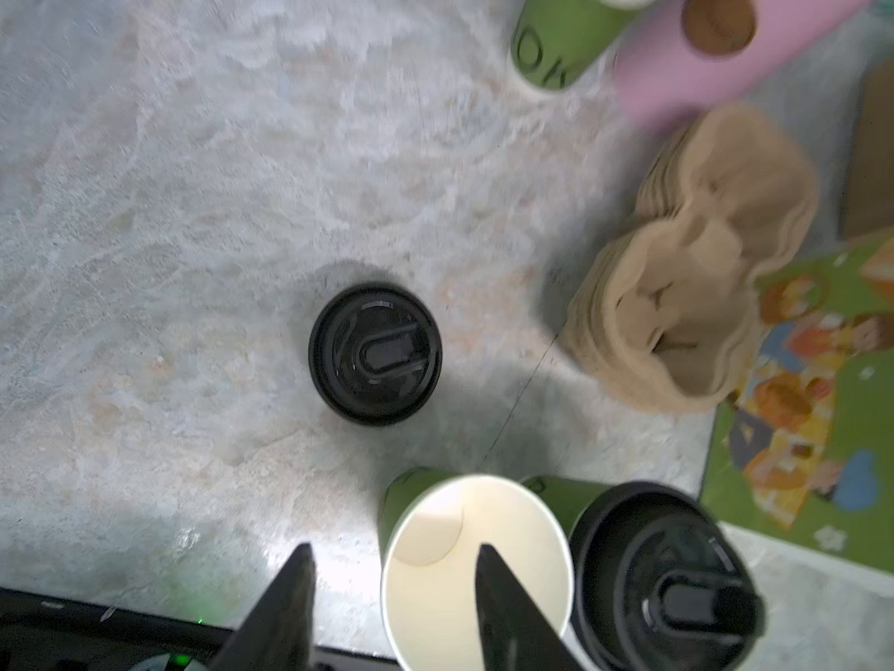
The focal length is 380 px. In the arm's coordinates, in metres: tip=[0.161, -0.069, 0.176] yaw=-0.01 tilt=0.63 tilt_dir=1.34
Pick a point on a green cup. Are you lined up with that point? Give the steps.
Green cup: pixel (564, 33)
Spot straight below the gripper: (350, 460)
Offset right in the picture ≈ 0.143 m
Offset up in the picture ≈ 0.281 m
Picture right, in the arm's axes = (cos(yaw), sin(yaw)) = (cos(-0.01), sin(-0.01)) = (1.000, -0.010)
Picture up, in the arm's axes = (-sin(yaw), cos(yaw)) = (0.010, 1.000)
Move = offset right · picture right + offset up · picture up = 0.143 · (1.000, -0.010) + 0.281 · (0.010, 1.000) = (0.146, 0.280) m
Goal = tip + move = (0.161, -0.069) + (0.146, 0.280) = (0.307, 0.211) m
Distance to move = √(0.146² + 0.280²) = 0.316 m
Lined up (within 0.02 m)? 0.316 ≥ 0.02, so no
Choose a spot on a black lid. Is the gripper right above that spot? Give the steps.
Black lid: pixel (374, 341)
Spot straight below the gripper: (350, 460)
Offset right in the picture ≈ 0.010 m
Offset up in the picture ≈ 0.072 m
Picture right, in the arm's axes = (cos(yaw), sin(yaw)) = (cos(-0.01), sin(-0.01)) = (1.000, -0.010)
Picture up, in the arm's axes = (-sin(yaw), cos(yaw)) = (0.010, 1.000)
Move = offset right · picture right + offset up · picture up = 0.010 · (1.000, -0.010) + 0.072 · (0.010, 1.000) = (0.011, 0.072) m
Goal = tip + move = (0.161, -0.069) + (0.011, 0.072) = (0.172, 0.003) m
Distance to move = √(0.011² + 0.072²) = 0.073 m
Lined up (within 0.02 m)? 0.073 ≥ 0.02, so no
